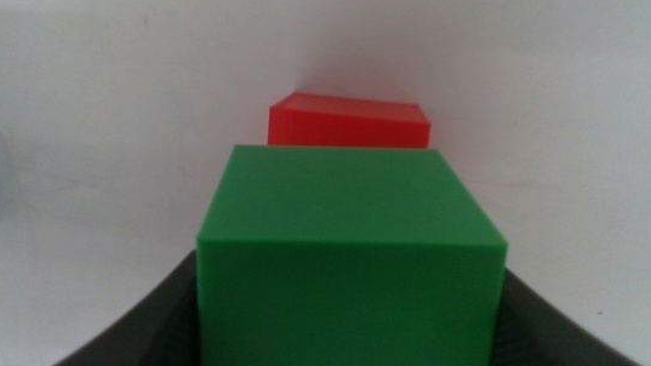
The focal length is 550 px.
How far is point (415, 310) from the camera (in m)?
0.100
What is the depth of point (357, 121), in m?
0.171
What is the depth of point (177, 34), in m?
0.214
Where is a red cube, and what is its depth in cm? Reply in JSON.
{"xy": [313, 119], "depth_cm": 17.1}
